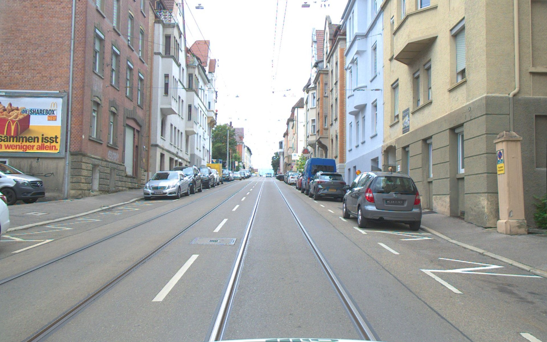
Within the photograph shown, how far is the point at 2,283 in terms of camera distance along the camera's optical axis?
19.9 ft

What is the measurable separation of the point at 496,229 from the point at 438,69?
6.65 m

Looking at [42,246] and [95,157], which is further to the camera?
[95,157]

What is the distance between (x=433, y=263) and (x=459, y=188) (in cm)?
811

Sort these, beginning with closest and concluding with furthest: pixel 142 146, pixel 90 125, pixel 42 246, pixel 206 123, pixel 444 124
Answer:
pixel 42 246, pixel 444 124, pixel 90 125, pixel 142 146, pixel 206 123

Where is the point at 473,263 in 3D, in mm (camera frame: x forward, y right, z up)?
(8307, 3540, -1643)

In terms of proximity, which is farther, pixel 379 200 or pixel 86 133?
pixel 86 133

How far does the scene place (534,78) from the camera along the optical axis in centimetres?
1310

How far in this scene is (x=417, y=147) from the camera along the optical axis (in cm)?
1876

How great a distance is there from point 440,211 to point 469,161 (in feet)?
9.36

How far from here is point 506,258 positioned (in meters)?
8.92

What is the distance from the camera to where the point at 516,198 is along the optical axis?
11786mm

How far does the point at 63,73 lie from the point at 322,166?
15.9 metres

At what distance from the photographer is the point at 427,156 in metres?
18.2

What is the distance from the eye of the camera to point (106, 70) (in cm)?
2485

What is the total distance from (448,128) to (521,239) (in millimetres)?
5709

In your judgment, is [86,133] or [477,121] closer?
[477,121]

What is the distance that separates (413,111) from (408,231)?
26.9 ft

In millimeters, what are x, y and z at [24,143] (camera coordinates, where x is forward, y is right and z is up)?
(21688, -11969, 1116)

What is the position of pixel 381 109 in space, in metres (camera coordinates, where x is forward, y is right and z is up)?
(25.27, 5.66, 3.08)

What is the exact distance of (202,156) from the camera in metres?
62.2

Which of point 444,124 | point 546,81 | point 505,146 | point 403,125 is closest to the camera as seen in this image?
point 505,146

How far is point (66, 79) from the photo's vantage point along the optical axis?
72.3ft
